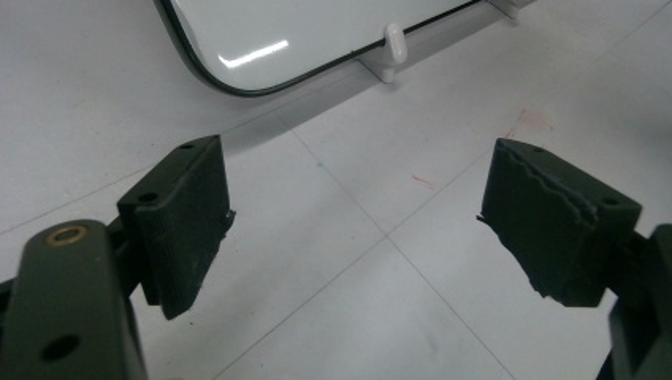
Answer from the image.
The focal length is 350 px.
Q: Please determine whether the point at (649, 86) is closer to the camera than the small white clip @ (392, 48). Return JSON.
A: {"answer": false}
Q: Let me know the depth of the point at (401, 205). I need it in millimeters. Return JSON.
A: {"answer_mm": 179}
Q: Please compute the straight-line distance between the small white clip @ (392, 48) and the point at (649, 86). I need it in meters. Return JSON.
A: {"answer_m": 0.266}
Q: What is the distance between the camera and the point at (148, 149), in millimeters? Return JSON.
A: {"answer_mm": 164}
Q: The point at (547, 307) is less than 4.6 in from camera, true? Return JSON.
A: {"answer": false}
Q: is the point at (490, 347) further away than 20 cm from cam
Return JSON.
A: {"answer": false}
